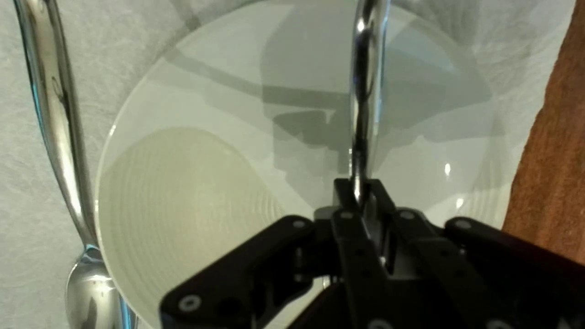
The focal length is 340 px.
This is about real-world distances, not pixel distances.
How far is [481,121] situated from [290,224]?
0.401ft

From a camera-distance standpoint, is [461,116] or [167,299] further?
[461,116]

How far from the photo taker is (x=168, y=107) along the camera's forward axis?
0.156m

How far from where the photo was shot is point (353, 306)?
74 mm

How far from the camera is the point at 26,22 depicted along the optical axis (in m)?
0.149

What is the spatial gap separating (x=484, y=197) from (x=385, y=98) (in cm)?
8.1

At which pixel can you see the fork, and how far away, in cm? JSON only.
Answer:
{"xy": [364, 86], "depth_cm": 14.4}

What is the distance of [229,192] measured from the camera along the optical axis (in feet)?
0.611

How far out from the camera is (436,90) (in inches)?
6.86

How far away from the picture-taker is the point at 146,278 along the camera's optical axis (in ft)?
0.582

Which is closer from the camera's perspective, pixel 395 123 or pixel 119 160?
pixel 119 160

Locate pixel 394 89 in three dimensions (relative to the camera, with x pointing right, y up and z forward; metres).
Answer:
(0.052, 0.040, 0.176)

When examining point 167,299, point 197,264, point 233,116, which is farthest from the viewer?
point 197,264

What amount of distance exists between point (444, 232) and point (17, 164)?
0.202m

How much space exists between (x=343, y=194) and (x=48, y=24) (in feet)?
0.501

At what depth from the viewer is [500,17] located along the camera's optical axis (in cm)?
18.1

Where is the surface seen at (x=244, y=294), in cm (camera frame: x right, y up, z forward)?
(-1.4, -3.4, 8.9)

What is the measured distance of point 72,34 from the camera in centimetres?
15.5
